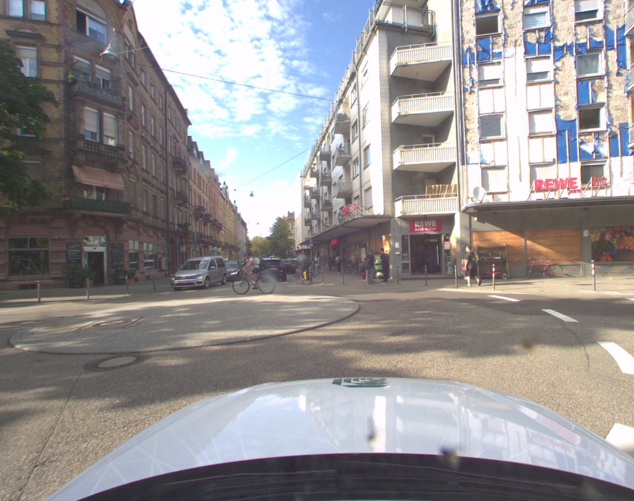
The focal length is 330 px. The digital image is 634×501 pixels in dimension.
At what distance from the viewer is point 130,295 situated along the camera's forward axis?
17.5 metres

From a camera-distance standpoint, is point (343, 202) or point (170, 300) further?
point (343, 202)

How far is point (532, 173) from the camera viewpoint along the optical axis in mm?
15879

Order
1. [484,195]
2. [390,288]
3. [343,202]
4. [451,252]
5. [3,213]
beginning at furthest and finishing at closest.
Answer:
1. [343,202]
2. [3,213]
3. [451,252]
4. [484,195]
5. [390,288]

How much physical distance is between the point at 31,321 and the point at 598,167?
22.9m

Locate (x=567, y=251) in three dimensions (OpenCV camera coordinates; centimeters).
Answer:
(1259, 3, 1520)

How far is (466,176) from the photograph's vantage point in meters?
16.7

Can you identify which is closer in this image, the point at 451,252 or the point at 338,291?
the point at 338,291

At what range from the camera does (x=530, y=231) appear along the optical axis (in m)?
15.7

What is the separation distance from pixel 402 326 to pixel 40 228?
75.8 ft

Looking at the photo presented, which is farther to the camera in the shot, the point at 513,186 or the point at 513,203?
the point at 513,186

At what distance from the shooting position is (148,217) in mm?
28975

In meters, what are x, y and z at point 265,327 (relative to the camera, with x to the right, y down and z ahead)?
(-0.97, 1.51, 6.75)

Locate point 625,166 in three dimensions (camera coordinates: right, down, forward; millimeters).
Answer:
(15198, -4103, 14613)

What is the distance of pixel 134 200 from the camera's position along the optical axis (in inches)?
1026

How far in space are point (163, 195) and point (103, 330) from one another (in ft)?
94.5

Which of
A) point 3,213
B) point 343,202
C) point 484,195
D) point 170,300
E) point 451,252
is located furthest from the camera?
point 343,202

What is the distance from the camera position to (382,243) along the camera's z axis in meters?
20.4

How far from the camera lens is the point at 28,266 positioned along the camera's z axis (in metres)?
21.2

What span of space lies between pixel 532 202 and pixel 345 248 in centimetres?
1886

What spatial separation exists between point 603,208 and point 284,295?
1584cm

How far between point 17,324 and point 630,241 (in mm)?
23441

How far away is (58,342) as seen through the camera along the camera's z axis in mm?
6574
